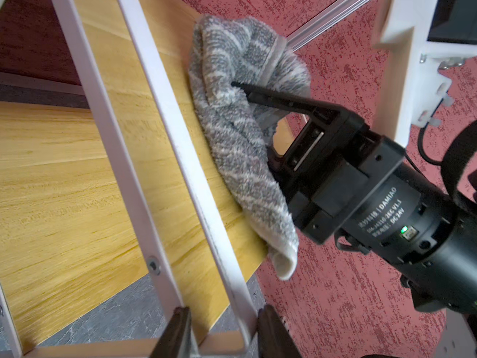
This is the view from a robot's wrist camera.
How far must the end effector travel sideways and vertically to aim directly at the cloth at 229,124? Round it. Right 0 inches and up 2 inches
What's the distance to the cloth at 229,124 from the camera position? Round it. 6 inches
